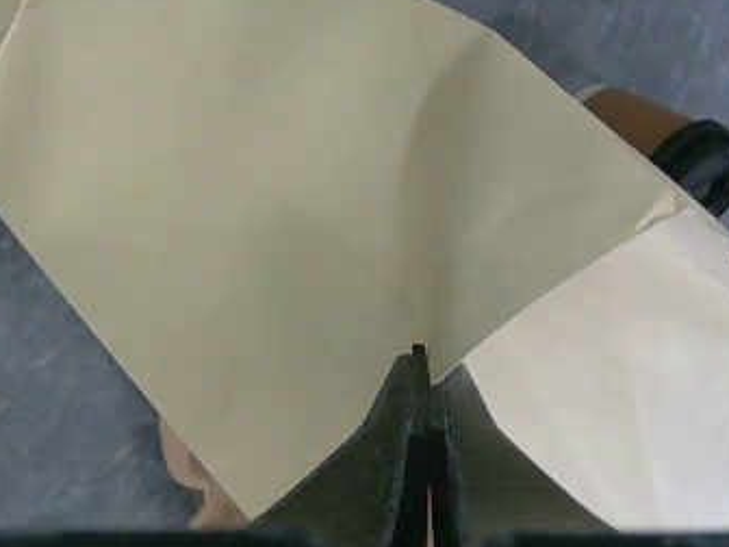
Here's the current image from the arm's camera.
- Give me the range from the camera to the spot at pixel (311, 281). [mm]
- Somewhere near 182mm.
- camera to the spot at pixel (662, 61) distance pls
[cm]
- I'd estimate 58.5cm.
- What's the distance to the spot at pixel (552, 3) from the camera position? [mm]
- 491mm or so.
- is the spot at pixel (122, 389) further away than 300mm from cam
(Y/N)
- Y
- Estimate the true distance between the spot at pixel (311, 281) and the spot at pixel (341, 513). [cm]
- About 10.3cm, straight-line.
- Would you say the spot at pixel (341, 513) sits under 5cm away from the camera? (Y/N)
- N
